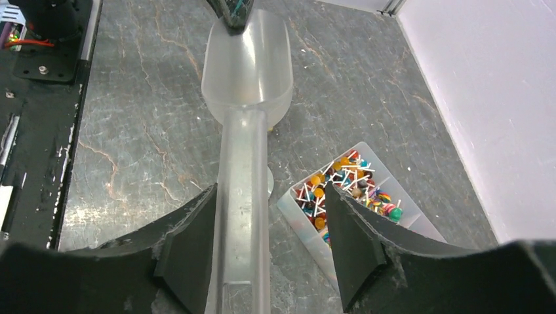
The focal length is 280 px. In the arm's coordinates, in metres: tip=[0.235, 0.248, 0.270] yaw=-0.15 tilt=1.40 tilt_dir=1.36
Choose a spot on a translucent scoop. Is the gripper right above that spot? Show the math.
Translucent scoop: pixel (248, 75)
Going straight down, the gripper lands at: (271, 192)
Gap right in the image ~ -0.016 m
Gap up in the image ~ 0.086 m
Image right, in the arm's axes = (cos(yaw), sin(yaw)) = (cos(-0.15), sin(-0.15)) = (0.989, -0.149)
Image up, in the arm's axes = (-sin(yaw), cos(yaw)) = (0.149, 0.989)
Move = gap right * image right + gap up * image up = -0.016 * (0.989, -0.149) + 0.086 * (0.149, 0.989) = (-0.003, 0.087) m
Target = tip + move = (0.235, 0.248) + (-0.003, 0.087) = (0.232, 0.335) m
Length of the move = sqrt((-0.003)**2 + 0.087**2) = 0.087 m
Lined up (within 0.02 m)? 0.087 >= 0.02, so no
